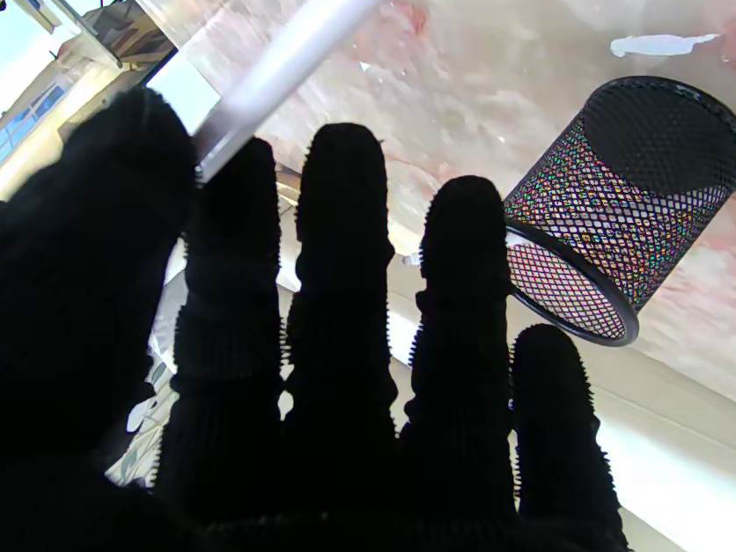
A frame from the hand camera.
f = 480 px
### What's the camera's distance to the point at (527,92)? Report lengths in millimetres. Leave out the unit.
295

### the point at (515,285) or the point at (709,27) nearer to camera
point at (709,27)

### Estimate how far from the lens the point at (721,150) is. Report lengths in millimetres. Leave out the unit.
232

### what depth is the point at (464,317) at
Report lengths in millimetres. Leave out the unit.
124

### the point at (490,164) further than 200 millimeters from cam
yes

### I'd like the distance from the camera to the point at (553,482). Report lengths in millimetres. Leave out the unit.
122

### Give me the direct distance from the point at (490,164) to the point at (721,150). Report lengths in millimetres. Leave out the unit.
172

